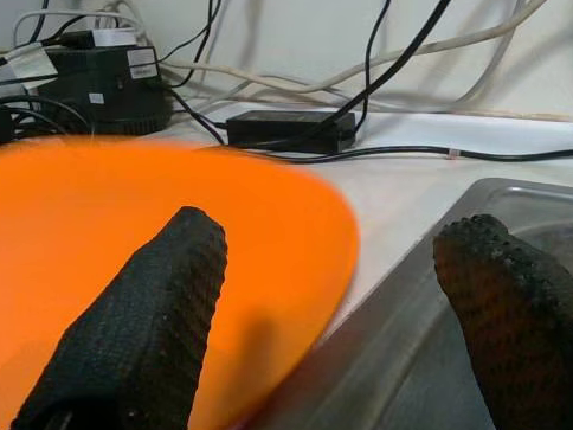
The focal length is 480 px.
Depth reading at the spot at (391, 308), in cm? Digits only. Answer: 23.0
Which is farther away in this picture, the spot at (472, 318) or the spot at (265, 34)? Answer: spot at (265, 34)
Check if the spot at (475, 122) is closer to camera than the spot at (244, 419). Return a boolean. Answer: false
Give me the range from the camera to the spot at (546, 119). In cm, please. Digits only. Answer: 40.8
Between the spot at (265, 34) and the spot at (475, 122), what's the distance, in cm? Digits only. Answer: 25.9
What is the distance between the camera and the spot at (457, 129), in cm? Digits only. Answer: 44.4
